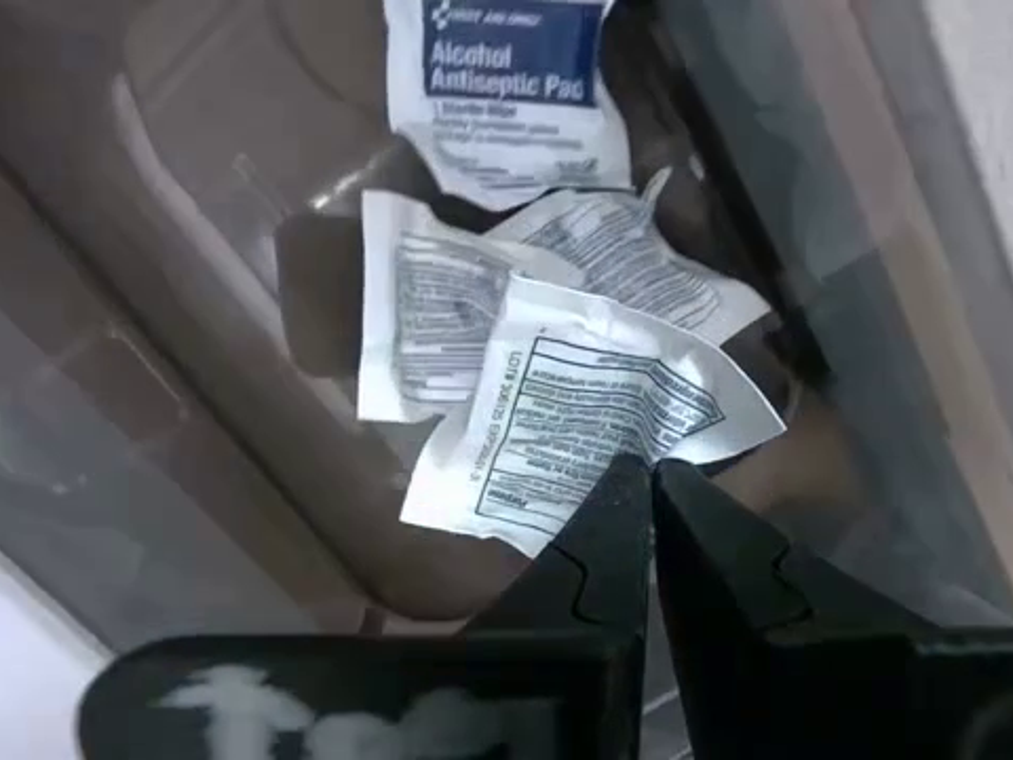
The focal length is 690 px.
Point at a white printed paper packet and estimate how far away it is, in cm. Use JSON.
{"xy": [501, 106], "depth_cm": 13.4}
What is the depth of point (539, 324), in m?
0.136
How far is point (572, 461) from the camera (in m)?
0.148
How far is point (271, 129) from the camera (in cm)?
13.8
